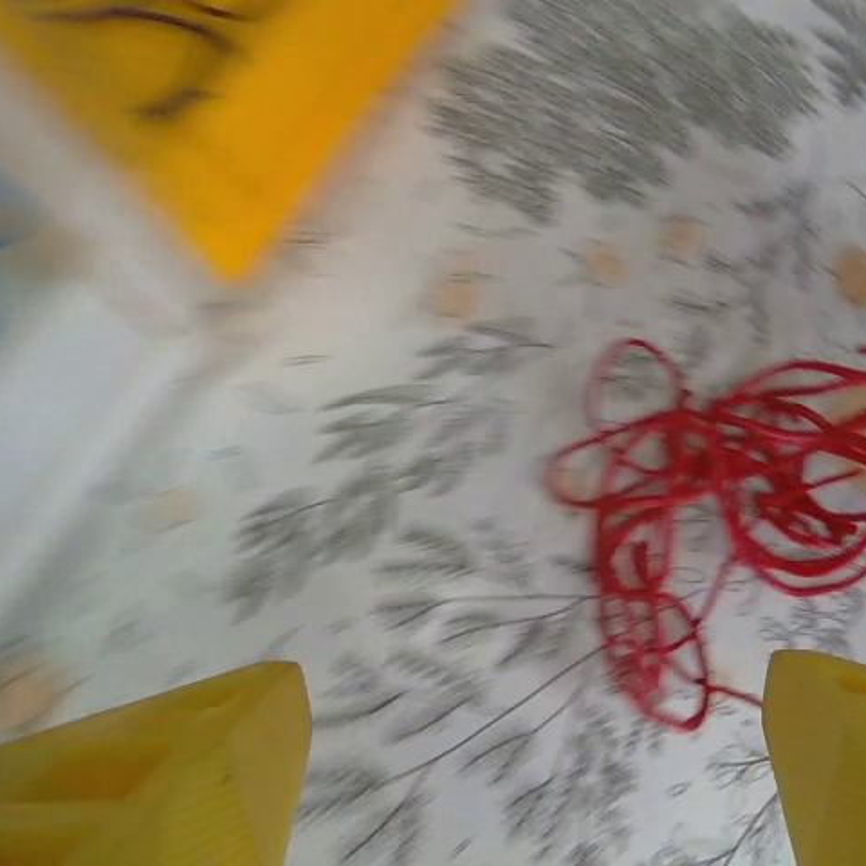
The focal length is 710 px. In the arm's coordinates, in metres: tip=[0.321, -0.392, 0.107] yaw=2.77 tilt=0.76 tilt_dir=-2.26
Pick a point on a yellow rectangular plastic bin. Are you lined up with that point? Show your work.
Yellow rectangular plastic bin: pixel (242, 110)
Where the gripper would land if lowered vertically: (435, 660)
Offset right in the picture ~ -0.049 m
Offset up in the picture ~ 0.110 m
Picture right, in the arm's axes = (cos(yaw), sin(yaw)) = (cos(2.77), sin(2.77)) = (-0.932, 0.363)
Picture up, in the arm's axes = (-sin(yaw), cos(yaw)) = (-0.363, -0.932)
Move = offset right * picture right + offset up * picture up = -0.049 * (-0.932, 0.363) + 0.110 * (-0.363, -0.932) = (0.006, -0.120) m
Target = tip + move = (0.321, -0.392) + (0.006, -0.120) = (0.327, -0.512) m
Length of the move = sqrt(0.006**2 + (-0.120)**2) = 0.120 m
Lined up (within 0.02 m)? 0.120 >= 0.02, so no
